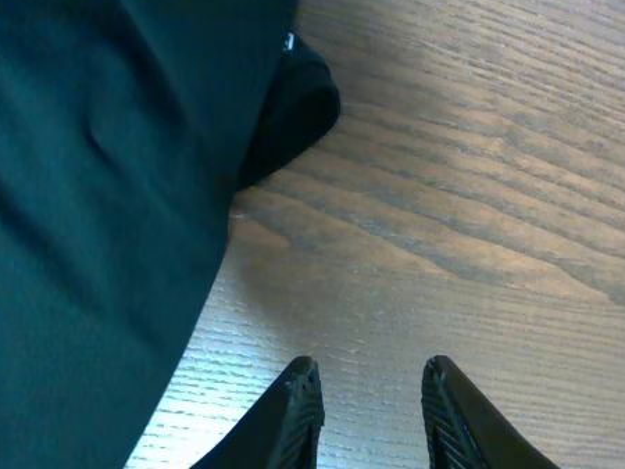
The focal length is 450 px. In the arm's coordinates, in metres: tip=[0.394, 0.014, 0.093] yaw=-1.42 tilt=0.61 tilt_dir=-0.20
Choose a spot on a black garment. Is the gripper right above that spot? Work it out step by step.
Black garment: at (106, 72)
Where the gripper would land: (314, 323)
Error right in the picture ≈ -0.078 m
Error up in the picture ≈ 0.090 m
Picture right, in the arm's axes = (cos(yaw), sin(yaw)) = (cos(-1.42), sin(-1.42)) = (0.150, -0.989)
Picture up, in the arm's axes = (-sin(yaw), cos(yaw)) = (0.989, 0.150)
Move = error right * picture right + error up * picture up = -0.078 * (0.150, -0.989) + 0.090 * (0.989, 0.150) = (0.077, 0.091) m
Goal = tip + move = (0.394, 0.014) + (0.077, 0.091) = (0.471, 0.105) m
Length of the move = sqrt(0.077^2 + 0.091^2) = 0.119 m
Lined up (within 0.02 m)? 0.119 >= 0.02, so no
